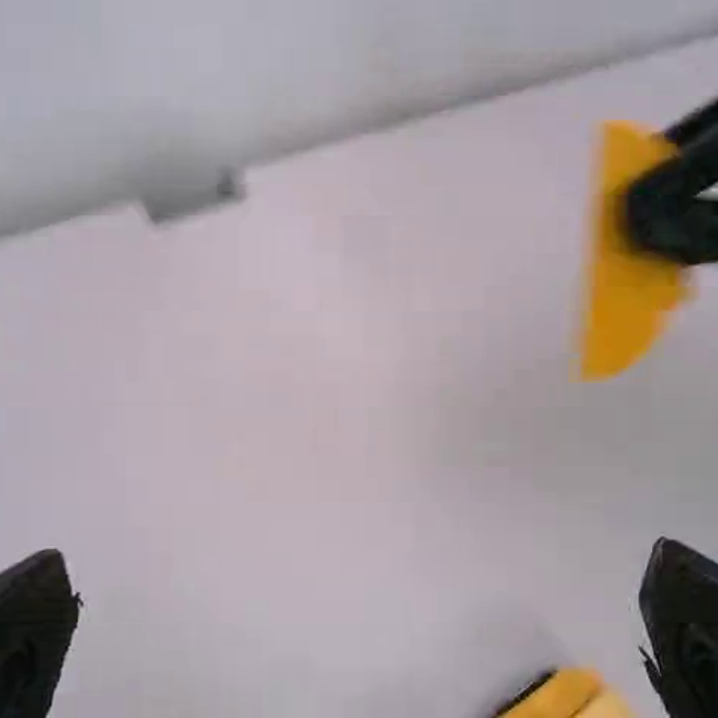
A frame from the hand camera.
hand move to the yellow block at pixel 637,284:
Right 64 millimeters; up 31 millimeters; forward 56 millimeters
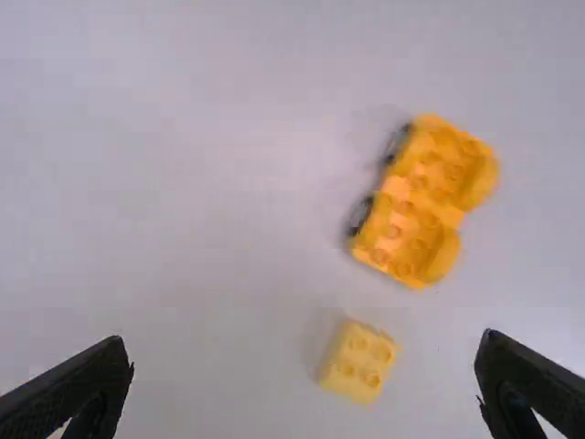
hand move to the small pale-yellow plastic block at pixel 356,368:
Right 32 millimeters; down 94 millimeters; forward 78 millimeters
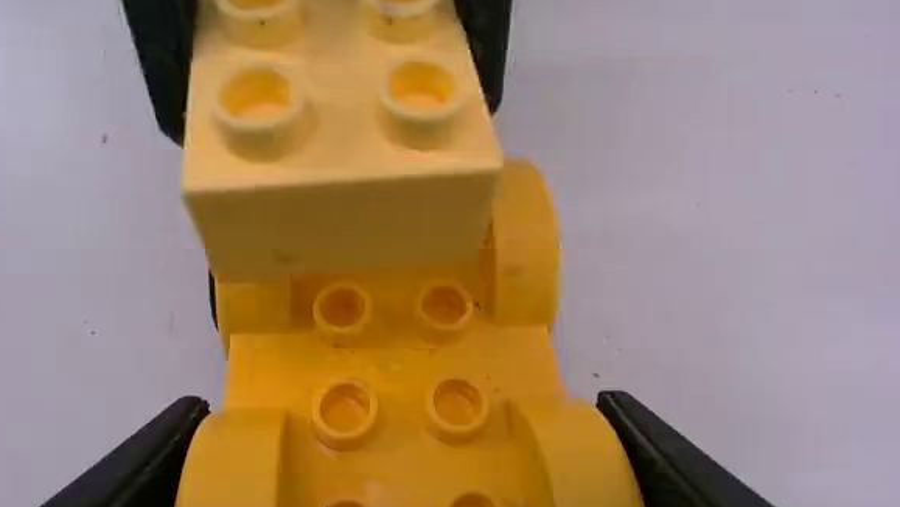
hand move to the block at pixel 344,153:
Left 7 millimeters; up 50 millimeters; back 12 millimeters
